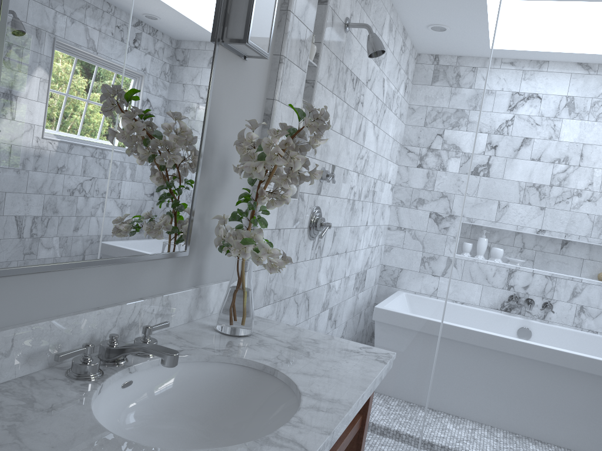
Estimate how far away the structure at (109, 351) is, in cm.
123.8
